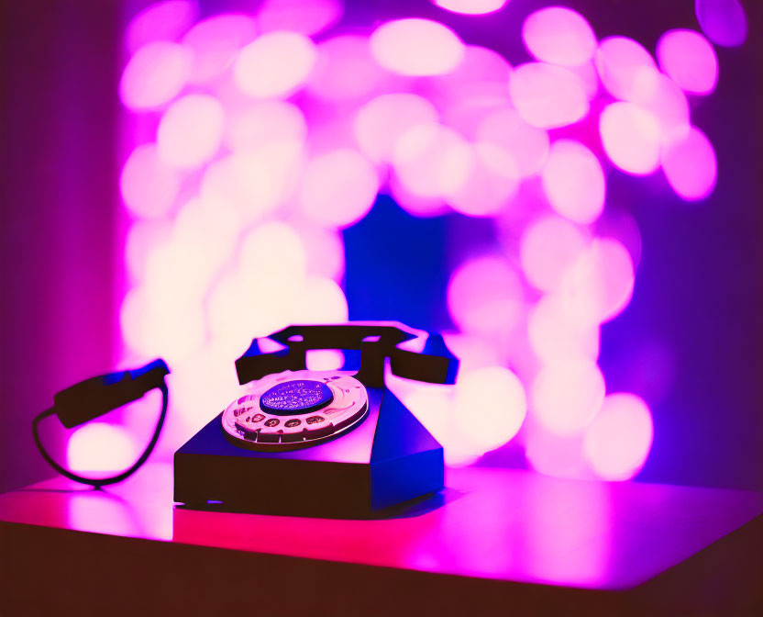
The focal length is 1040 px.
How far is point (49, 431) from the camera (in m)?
1.231
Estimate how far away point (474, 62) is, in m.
1.090
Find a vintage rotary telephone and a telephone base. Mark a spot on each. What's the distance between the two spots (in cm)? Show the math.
Vintage rotary telephone: at (320, 427), depth ≈ 87.4 cm
Telephone base: at (315, 468), depth ≈ 83.6 cm
Offset across the image ≈ 2.9 cm
Depth offset = 87.4 − 83.6 = 3.8 cm
Distance = √(offset across the image² + depth offset²) = √(2.9² + 3.8²) = 4.8 cm
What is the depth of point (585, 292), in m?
1.039
